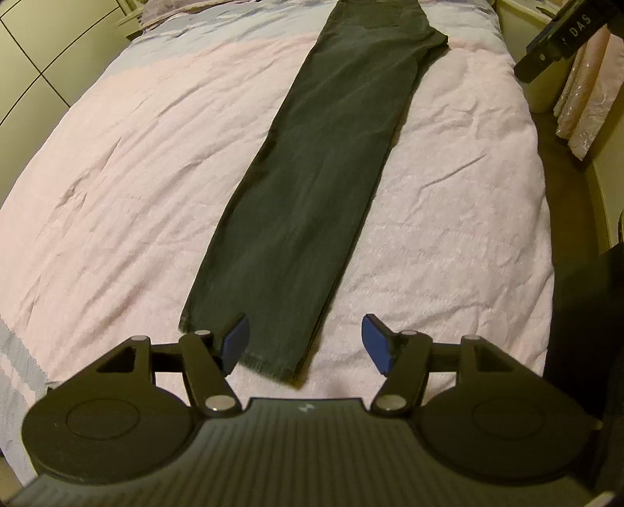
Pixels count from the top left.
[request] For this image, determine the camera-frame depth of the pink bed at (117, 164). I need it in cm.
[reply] 45.9 centimetres
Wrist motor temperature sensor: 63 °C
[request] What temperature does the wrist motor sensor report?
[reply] The wrist motor sensor reports 63 °C.
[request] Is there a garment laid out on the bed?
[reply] Yes, there is
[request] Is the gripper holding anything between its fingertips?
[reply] No, nothing
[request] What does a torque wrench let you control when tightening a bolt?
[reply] How much turning force is applied
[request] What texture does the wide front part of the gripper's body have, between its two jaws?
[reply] Parallel ridges
